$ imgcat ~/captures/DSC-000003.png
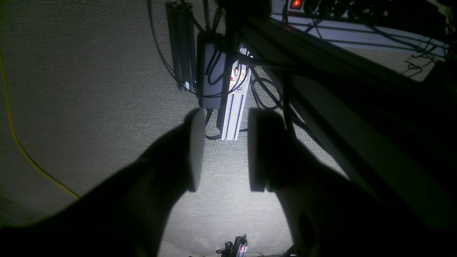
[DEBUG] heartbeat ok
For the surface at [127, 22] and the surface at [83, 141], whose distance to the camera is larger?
The surface at [83, 141].
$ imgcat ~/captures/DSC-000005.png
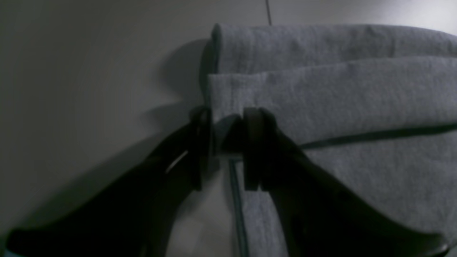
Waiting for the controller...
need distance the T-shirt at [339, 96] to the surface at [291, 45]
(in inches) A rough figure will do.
About 2 inches.
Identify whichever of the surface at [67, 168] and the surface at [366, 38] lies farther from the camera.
The surface at [366, 38].
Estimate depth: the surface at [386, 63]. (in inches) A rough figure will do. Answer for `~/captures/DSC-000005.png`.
About 5 inches.
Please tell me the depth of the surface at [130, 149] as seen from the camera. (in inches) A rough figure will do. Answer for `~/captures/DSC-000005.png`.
About 4 inches.
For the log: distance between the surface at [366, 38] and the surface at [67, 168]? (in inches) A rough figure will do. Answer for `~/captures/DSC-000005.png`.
About 8 inches.
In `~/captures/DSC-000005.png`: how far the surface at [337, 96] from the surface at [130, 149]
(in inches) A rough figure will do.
About 5 inches.
